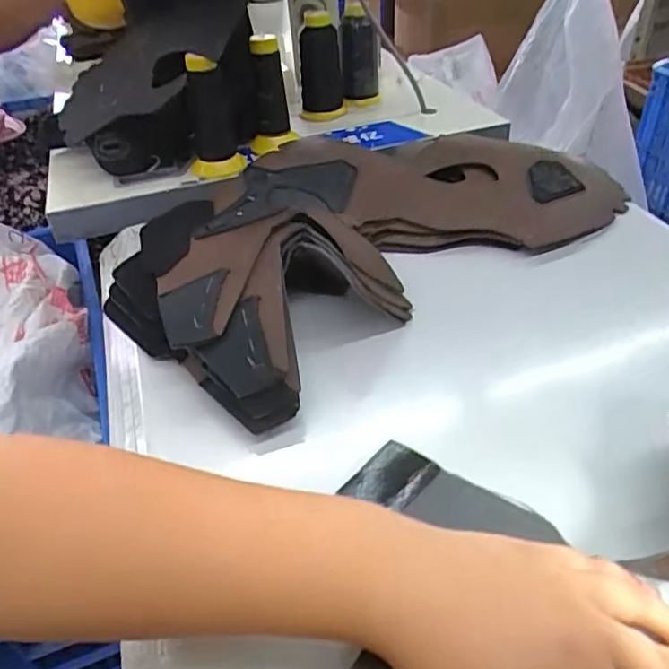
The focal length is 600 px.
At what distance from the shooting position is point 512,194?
0.564 meters

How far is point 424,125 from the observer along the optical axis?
2.532 ft

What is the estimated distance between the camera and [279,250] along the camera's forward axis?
1.495ft

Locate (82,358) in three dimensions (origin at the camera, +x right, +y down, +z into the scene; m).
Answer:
(-0.287, 0.027, 0.681)

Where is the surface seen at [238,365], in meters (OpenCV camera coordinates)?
(-0.063, 0.020, 0.394)

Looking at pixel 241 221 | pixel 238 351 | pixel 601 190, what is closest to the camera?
pixel 238 351

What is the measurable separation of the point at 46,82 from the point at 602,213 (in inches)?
48.79

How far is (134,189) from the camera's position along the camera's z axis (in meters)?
0.631

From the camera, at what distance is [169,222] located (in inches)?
22.20

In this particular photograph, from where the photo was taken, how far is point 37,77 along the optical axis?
1.345 m

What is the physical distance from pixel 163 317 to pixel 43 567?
0.711 ft

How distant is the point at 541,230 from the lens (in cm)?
53.6

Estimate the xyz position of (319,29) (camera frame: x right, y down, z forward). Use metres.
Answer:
(-0.019, -0.383, 0.752)

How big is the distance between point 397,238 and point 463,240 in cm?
5.9

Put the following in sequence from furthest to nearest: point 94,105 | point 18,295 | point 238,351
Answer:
point 18,295, point 94,105, point 238,351

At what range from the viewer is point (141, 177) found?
651mm

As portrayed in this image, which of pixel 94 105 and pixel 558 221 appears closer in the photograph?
pixel 558 221

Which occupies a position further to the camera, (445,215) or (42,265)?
(42,265)

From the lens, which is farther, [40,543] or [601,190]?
[601,190]

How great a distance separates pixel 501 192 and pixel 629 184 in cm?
44.9

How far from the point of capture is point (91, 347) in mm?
713

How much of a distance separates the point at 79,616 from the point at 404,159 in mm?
508

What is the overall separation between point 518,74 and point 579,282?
53.6 centimetres
